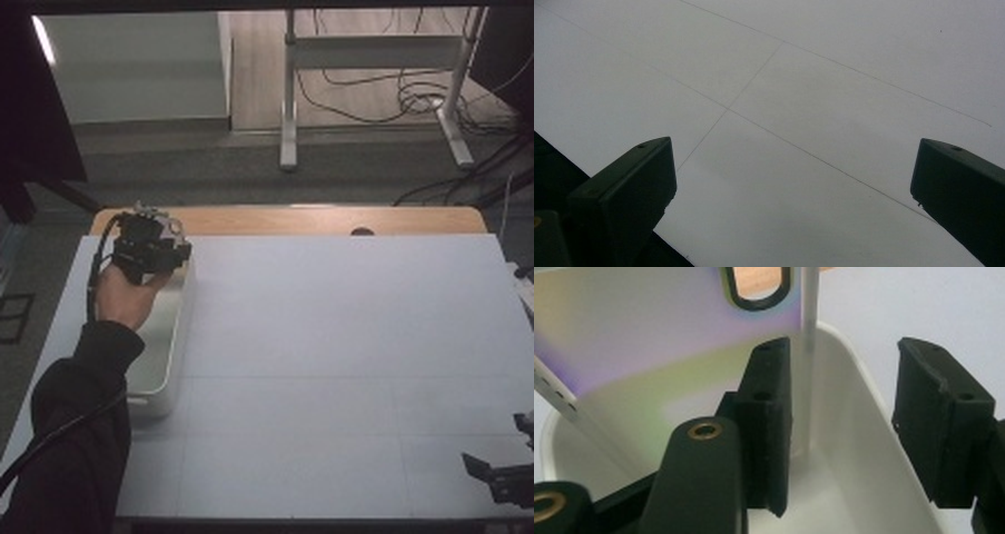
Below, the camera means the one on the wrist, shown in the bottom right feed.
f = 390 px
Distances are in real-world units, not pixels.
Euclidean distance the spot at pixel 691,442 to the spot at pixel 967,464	5.9 centimeters
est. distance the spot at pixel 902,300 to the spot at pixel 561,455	21.5 centimeters
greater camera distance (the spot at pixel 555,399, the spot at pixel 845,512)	The spot at pixel 845,512
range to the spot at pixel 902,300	25.3 centimeters
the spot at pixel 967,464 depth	8.2 centimeters
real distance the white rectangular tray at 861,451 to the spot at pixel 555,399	10.5 centimeters
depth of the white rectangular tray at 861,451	15.4 centimeters
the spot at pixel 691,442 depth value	7.8 centimeters
